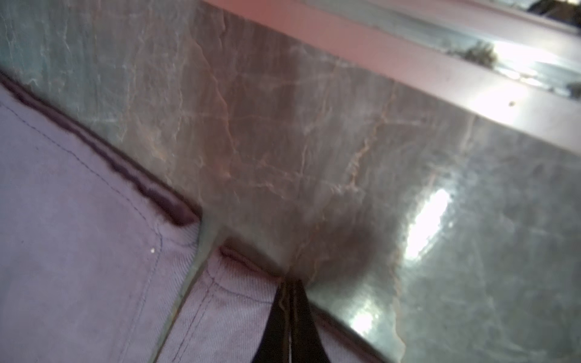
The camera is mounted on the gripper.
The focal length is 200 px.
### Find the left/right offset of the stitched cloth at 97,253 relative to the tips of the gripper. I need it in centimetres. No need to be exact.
Left: 12 cm.

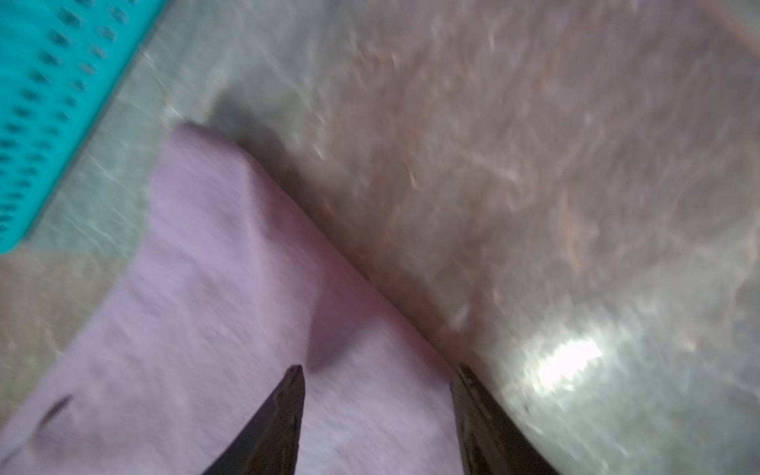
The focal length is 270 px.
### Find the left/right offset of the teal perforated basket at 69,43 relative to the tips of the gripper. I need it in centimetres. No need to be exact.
Left: 14 cm.

